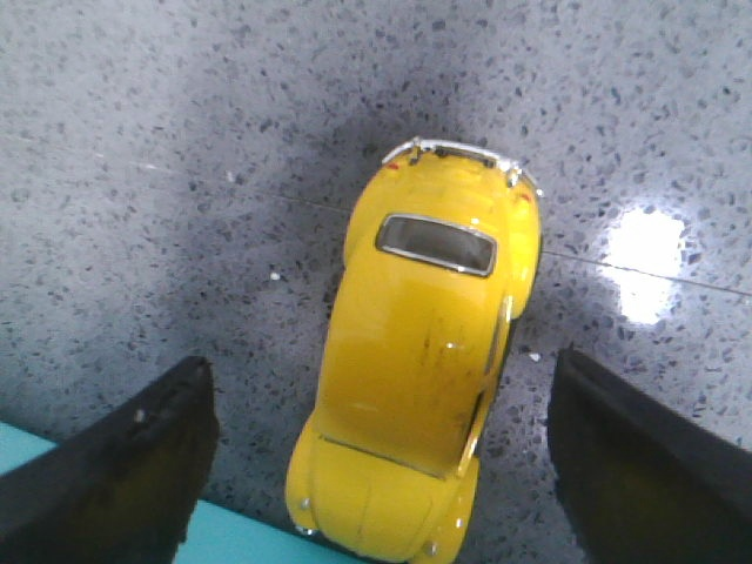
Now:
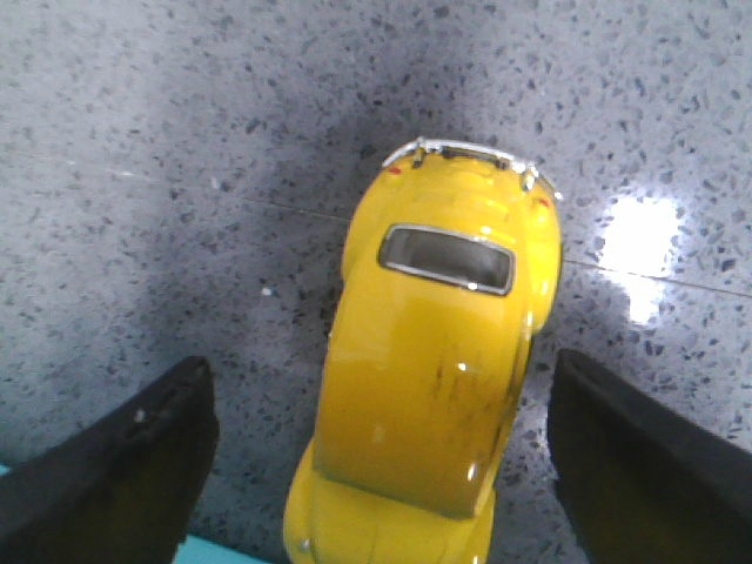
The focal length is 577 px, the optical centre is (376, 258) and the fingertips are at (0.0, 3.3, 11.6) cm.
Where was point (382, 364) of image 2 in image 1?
[376, 338]
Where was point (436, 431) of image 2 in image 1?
[423, 397]
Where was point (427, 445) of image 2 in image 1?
[415, 410]
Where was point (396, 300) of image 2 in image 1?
[391, 280]
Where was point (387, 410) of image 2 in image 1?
[380, 379]
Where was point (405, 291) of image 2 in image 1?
[399, 273]
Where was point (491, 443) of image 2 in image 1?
[472, 408]
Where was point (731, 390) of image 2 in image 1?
[696, 373]
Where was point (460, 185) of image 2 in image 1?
[451, 180]
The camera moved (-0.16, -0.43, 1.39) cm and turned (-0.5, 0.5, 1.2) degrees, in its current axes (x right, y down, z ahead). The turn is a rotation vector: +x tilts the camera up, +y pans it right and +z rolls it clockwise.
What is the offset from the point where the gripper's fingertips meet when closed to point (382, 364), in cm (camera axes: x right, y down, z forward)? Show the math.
Same point in image 1: (376, 338)
Lens distortion: small
With the camera's turn undone = (376, 338) rotated by (0.5, -0.5, -1.2) degrees = (373, 333)
Disparity in y = 333 - 364 = -31 px
Pixels from centre = 333 - 258 = 75 px
Depth = (focal length * move down - pixels from centre * move ahead) / disparity = (577 * (-0.43) - 75 * 1.39) / (-31) = (-248.11 - 104.25) / (-31) = -352.36 / (-31) = 11.4 cm
Right of the camera = (x - centre x) * depth / focal length = (382 - 376) * 11.4 / 577 = 0.1 cm
Down from the camera = (y - centre y) * depth / focal length = (364 - 258) * 11.4 / 577 = 2.1 cm
Offset = (right, down, depth) - fingertips = (0.1, 2.1, 11.4) - (0.0, 3.3, 11.6) = (0.1, -1.2, -0.2) cm
Between the fingers? maybe
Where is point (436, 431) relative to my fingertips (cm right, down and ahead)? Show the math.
Same point in image 1: (423, 397)
Lens distortion: small
With the camera's turn undone = (423, 397) rotated by (0.5, -0.5, -1.2) degrees = (421, 391)
Disparity in y = 391 - 431 = -40 px
Pixels from centre = 391 - 258 = 133 px
Depth = (focal length * move down - pixels from centre * move ahead) / disparity = (577 * (-0.43) - 133 * 1.39) / (-40) = (-248.11 - 184.87) / (-40) = -432.98 / (-40) = 10.8 cm
Right of the camera = (x - centre x) * depth / focal length = (436 - 376) * 10.8 / 577 = 1.1 cm
Down from the camera = (y - centre y) * depth / focal length = (431 - 258) * 10.8 / 577 = 3.2 cm
Offset = (right, down, depth) - fingertips = (1.1, 3.2, 10.8) - (0.0, 3.3, 11.6) = (1.1, -0.1, -0.8) cm
Between the fingers? yes
